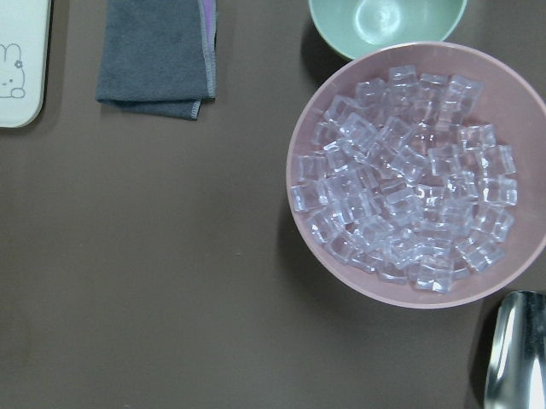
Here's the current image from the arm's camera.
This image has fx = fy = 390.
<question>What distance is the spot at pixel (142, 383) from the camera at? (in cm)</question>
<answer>Approx. 42.4 cm</answer>
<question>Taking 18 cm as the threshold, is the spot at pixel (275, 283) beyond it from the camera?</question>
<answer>Yes</answer>
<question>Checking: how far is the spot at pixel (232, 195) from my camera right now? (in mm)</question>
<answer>Approx. 414 mm</answer>
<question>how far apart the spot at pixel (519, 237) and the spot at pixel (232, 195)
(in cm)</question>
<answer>Approx. 26.0 cm</answer>
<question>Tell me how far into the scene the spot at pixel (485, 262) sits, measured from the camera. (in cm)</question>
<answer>Approx. 30.9 cm</answer>
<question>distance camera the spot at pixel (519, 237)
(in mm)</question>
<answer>Approx. 302 mm</answer>
